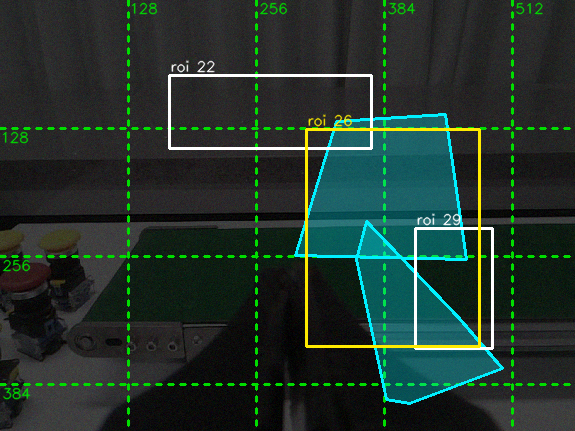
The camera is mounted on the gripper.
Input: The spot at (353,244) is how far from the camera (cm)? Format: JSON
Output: {"answer_cm": 41.5}
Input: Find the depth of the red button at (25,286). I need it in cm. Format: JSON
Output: {"answer_cm": 35.3}
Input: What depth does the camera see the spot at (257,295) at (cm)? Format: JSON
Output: {"answer_cm": 9.9}
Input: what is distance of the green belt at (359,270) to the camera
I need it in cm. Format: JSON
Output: {"answer_cm": 37.3}
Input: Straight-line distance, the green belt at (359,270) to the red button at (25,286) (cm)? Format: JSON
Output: {"answer_cm": 27.0}
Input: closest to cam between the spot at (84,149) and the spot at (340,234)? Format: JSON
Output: {"answer": "spot at (340,234)"}
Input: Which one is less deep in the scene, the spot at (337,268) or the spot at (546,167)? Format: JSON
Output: {"answer": "spot at (337,268)"}
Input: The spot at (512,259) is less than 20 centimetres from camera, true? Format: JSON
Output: {"answer": false}
